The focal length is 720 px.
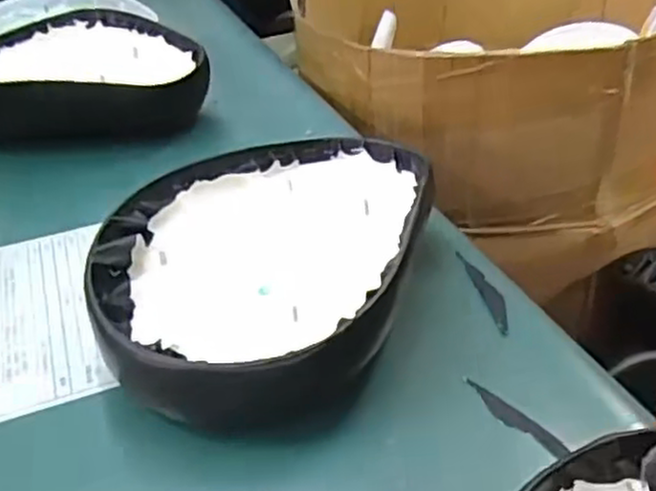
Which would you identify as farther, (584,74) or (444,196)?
(444,196)

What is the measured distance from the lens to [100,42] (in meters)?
0.887

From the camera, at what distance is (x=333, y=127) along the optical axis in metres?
0.807

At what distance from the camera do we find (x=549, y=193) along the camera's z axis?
888mm

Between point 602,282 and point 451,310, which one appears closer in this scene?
point 451,310

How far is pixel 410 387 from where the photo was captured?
477 mm

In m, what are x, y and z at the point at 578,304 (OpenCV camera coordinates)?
(0.327, 0.077, 0.926)

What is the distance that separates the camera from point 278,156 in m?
0.623

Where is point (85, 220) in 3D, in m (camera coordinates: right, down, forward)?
(-0.275, -0.028, 0.845)

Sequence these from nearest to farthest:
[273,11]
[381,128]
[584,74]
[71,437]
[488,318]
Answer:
[71,437] < [488,318] < [584,74] < [381,128] < [273,11]

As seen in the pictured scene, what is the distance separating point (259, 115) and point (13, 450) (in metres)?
0.473

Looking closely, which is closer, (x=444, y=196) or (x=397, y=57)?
(x=397, y=57)

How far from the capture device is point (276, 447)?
0.446 metres

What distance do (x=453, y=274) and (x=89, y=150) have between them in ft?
1.470

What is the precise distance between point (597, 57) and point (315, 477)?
57.6 cm

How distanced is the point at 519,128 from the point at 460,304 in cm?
36.9

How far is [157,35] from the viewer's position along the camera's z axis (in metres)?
0.852

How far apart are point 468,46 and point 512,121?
0.589 meters

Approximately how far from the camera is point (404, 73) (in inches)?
32.08

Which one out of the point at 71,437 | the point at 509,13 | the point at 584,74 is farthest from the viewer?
the point at 509,13

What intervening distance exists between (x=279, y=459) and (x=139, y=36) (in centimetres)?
58.8

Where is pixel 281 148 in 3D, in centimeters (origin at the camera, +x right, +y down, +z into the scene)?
(-3.9, -8.2, 62.4)

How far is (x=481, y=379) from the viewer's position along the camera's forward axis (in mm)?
480
